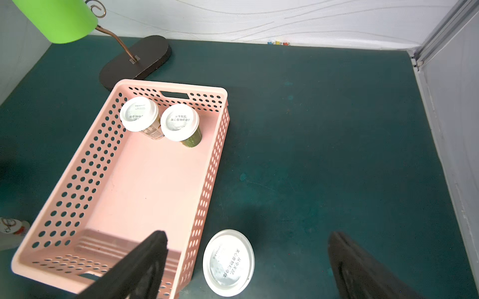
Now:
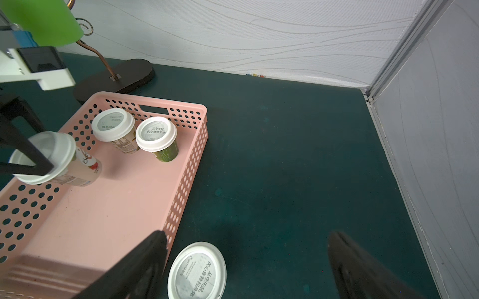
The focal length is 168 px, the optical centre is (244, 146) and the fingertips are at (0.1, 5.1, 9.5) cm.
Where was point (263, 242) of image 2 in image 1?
[288, 226]
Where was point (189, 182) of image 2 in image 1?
[215, 168]
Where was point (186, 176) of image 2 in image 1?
[211, 164]
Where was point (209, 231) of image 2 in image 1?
[236, 215]
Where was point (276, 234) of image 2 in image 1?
[301, 219]
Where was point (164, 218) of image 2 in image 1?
[195, 206]
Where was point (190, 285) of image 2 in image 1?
[222, 268]
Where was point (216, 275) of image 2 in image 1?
[245, 261]
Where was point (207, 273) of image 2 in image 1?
[237, 258]
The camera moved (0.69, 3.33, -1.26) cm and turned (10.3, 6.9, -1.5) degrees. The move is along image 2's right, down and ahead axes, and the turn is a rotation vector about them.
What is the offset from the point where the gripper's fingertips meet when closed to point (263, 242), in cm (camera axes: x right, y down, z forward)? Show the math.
In image 1: (288, 226)
Lens distortion: small
Corrected for the turn = (288, 226) rotated by (-10.3, -6.9, 1.5) degrees = (268, 265)
Shift in y = 265 - 242 = 23 px
Pixels from centre = 265 - 146 = 119 px
Depth = (focal length * move down - pixels from centre * move ahead) / shift = (168 * 3.33 - 119 * (-1.26)) / 23 = (559.44 - (-149.94)) / 23 = 709.38 / 23 = 30.8 cm
Right of the camera ≈ 3.5 cm
Down from the camera ≈ 16.4 cm
Offset = (right, down, depth) - fingertips = (3.5, 16.4, 30.8) - (0.1, 5.1, 9.5) = (3.4, 11.3, 21.3) cm
Between the fingers? no
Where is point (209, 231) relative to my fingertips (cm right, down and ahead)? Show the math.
In image 1: (236, 215)
Lens distortion: small
Corrected for the turn = (236, 215) rotated by (-10.3, -6.9, 1.5) degrees = (211, 254)
Shift in y = 254 - 231 = 23 px
Pixels from centre = 254 - 146 = 108 px
Depth = (focal length * move down - pixels from centre * move ahead) / shift = (168 * 3.33 - 108 * (-1.26)) / 23 = (559.44 - (-136.08)) / 23 = 695.52 / 23 = 30.2 cm
Right of the camera ≈ -6.2 cm
Down from the camera ≈ 14.4 cm
Offset = (right, down, depth) - fingertips = (-6.2, 14.4, 30.2) - (0.1, 5.1, 9.5) = (-6.3, 9.3, 20.7) cm
Between the fingers? no
